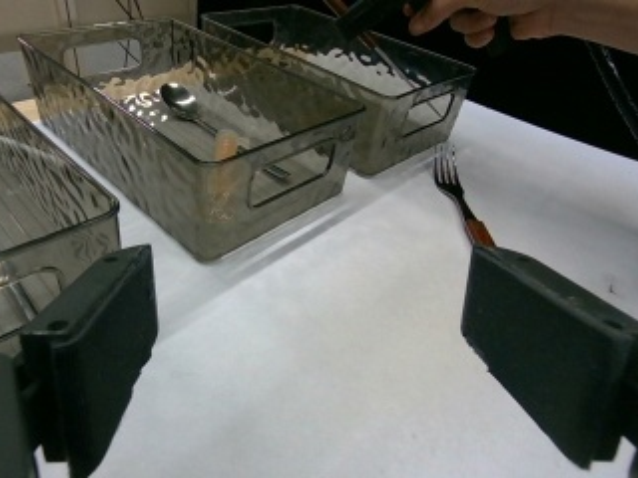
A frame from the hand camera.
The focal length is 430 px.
the spot at column 511, row 170 depth estimate (mm): 459
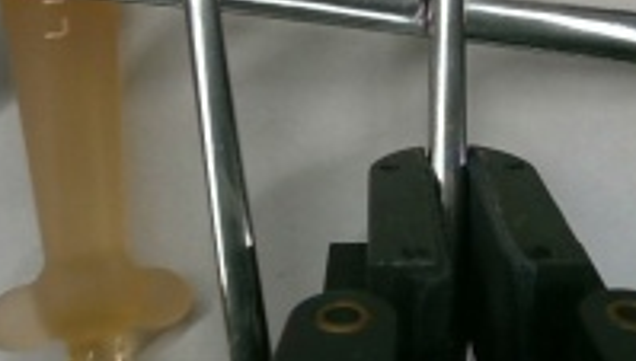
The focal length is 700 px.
the spot at column 480, row 43 depth estimate (mm): 108
